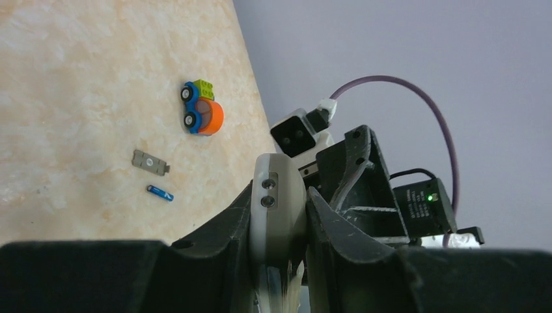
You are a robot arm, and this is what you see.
Question: Estimate how far from the lens the surface at 143,150 is.
[A] 23.2 cm
[B] 41.2 cm
Answer: B

Question: Identify whichever of the surface at 338,22 and the surface at 482,46 lies farther from the camera.
[A] the surface at 482,46
[B] the surface at 338,22
Answer: B

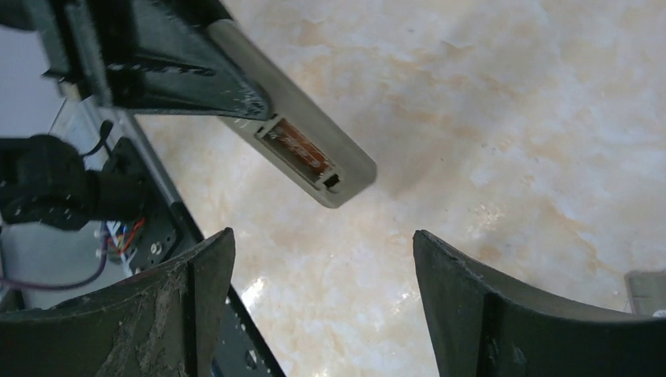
Question: Estimate how far from the lens the surface at 580,272 is.
[A] 34.5 cm
[B] 21.1 cm
Answer: B

Question: Identify whichever of the surface at 394,133 and the surface at 617,143 lies farther from the camera.
[A] the surface at 617,143
[B] the surface at 394,133
Answer: B

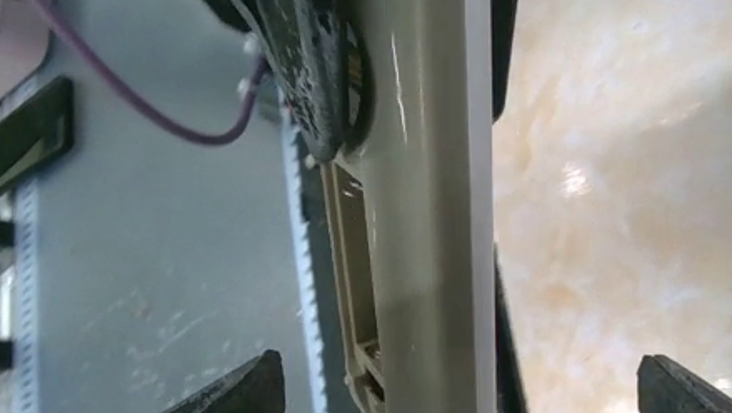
Question: Estimate how far from the lens the surface at 424,348 is.
[A] 13.3 cm
[B] 6.9 cm
Answer: A

Question: Identify whichever of the surface at 159,205 and the surface at 501,160 lies farther from the camera.
[A] the surface at 159,205
[B] the surface at 501,160
Answer: A

